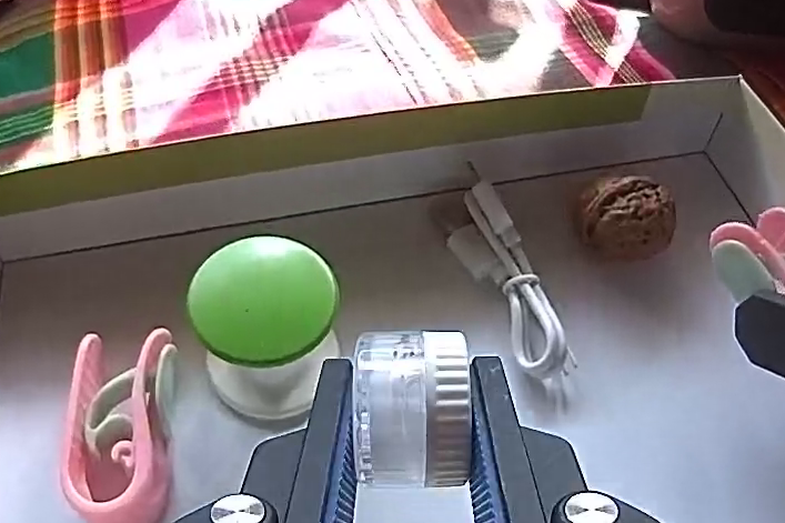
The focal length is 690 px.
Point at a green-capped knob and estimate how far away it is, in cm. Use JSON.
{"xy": [261, 312], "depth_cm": 14.2}
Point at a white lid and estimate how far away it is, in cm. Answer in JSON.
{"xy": [411, 423], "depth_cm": 10.0}
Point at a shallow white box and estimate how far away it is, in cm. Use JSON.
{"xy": [733, 129], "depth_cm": 21.0}
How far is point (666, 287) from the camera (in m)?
0.19
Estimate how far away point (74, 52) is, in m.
0.24
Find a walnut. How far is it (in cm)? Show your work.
Position in the image: (627, 212)
Edges: (626, 175), (626, 261)
Span in pixels = 261 - 175 = 86 px
True span: about 2.4 cm
Depth = focal length * true span / span in pixels = 690 * 2.4 / 86 = 19.3 cm
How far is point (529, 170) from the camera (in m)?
0.21
